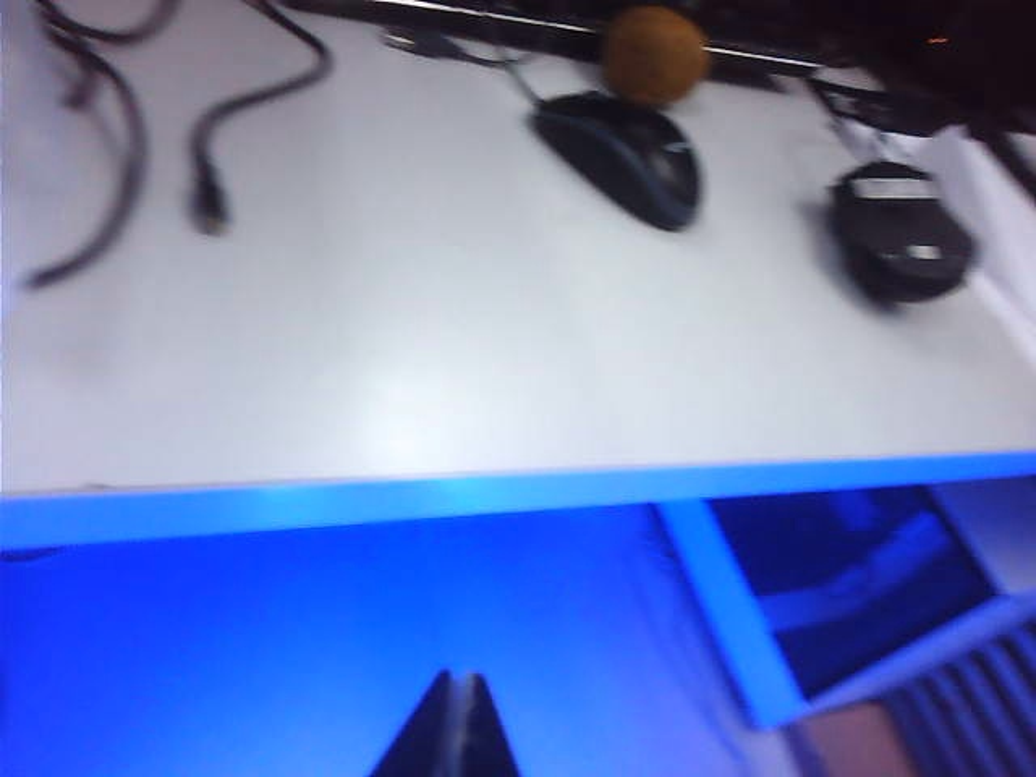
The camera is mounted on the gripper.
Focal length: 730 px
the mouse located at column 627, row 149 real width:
5.2 cm
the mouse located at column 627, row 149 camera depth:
37.8 cm
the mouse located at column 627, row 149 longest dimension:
9.5 cm
